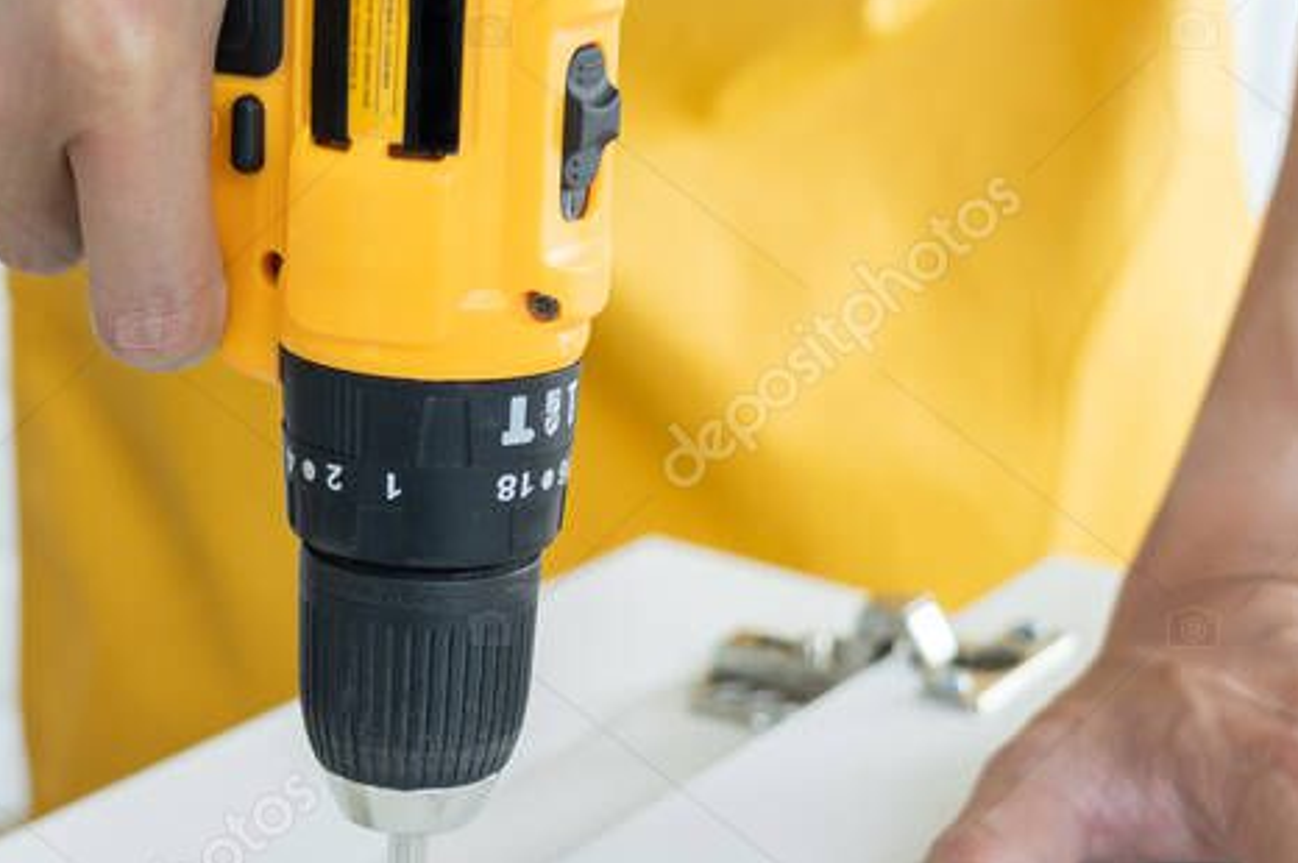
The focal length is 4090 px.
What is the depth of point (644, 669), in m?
0.864
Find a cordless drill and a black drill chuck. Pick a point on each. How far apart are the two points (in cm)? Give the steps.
Cordless drill: pixel (313, 112), depth ~ 63.7 cm
Black drill chuck: pixel (421, 566), depth ~ 64.2 cm
Offset across the image ~ 7.3 cm
Depth offset = 64.2 - 63.7 = 0.5 cm
Straight-line distance = sqrt(offset across the image**2 + depth offset**2) = sqrt(7.3**2 + 0.5**2) = 7.3 cm
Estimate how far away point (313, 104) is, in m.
0.637
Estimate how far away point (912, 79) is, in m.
0.925
